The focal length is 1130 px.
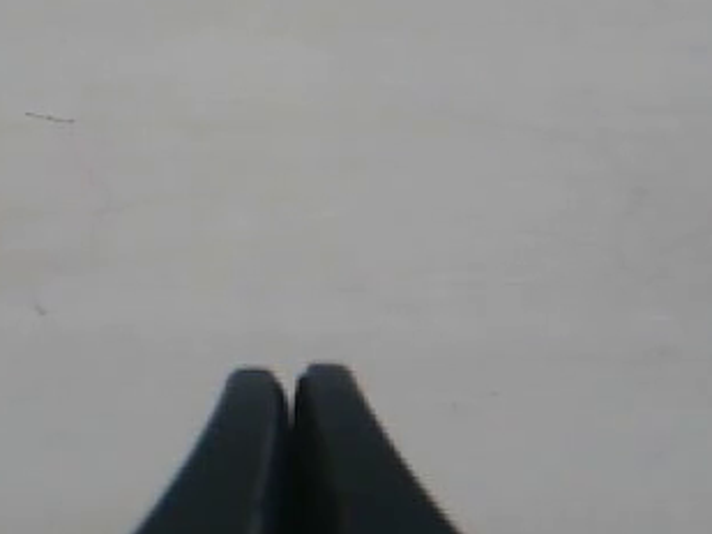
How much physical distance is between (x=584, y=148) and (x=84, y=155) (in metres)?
0.20

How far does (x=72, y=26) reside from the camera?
53.5 centimetres

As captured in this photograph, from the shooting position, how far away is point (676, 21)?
54.1 centimetres

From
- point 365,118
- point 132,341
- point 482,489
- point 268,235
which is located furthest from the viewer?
point 365,118

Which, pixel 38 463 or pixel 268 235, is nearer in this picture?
pixel 38 463

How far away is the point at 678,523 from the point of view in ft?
1.08

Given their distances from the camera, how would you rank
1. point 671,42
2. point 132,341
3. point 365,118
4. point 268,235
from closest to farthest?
point 132,341 → point 268,235 → point 365,118 → point 671,42

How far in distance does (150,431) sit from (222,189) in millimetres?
120

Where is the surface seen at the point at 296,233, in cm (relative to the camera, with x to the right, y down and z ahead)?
(-2.2, -1.2, 41.8)

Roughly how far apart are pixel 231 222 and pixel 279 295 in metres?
0.04

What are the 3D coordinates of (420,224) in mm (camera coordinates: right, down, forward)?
(24, -16, 424)

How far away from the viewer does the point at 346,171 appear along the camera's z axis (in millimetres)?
448

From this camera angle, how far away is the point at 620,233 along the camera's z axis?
16.63 inches

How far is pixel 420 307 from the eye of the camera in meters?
0.39

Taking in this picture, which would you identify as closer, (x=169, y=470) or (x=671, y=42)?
(x=169, y=470)

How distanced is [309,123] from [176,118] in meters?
0.06

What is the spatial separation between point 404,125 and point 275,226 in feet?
0.28

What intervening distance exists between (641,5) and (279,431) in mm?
497

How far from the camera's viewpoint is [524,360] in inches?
14.68

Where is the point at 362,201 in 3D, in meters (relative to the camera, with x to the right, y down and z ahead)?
(0.003, -0.025, 0.434)

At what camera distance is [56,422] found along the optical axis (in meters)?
0.35

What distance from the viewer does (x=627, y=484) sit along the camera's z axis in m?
0.34

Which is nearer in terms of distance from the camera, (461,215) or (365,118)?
(461,215)
